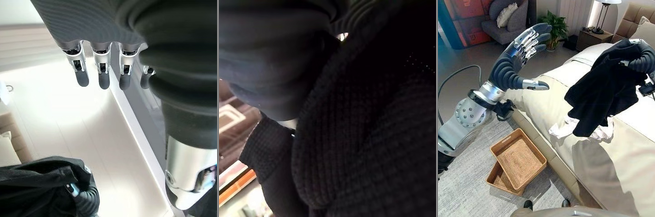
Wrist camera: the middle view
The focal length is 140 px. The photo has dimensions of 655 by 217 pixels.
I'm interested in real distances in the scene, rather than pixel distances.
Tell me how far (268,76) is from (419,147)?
0.055m

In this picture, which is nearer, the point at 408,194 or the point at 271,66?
the point at 408,194

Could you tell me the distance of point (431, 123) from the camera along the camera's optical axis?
0.118 ft

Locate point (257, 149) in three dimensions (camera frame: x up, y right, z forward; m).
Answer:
(-0.025, -0.042, 0.087)

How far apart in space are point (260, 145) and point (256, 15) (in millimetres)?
69

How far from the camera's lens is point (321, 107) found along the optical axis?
0.050 metres

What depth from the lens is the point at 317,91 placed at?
4.9 centimetres

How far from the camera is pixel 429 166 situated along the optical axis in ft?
0.098

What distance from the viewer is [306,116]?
0.050 meters

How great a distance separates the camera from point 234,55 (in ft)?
0.170

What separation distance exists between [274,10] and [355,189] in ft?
0.184

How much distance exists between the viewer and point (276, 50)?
5.1 centimetres

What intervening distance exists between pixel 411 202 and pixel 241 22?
0.203 ft

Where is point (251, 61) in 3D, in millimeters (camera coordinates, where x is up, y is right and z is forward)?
(17, -27, 53)

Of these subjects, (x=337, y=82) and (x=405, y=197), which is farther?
(x=337, y=82)

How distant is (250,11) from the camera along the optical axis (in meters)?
0.041

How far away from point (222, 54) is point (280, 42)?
21 mm

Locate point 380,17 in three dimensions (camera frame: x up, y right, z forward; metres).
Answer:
(0.037, 0.022, 0.059)

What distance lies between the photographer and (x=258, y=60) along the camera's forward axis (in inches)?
2.09

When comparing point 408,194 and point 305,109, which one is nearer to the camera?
point 408,194
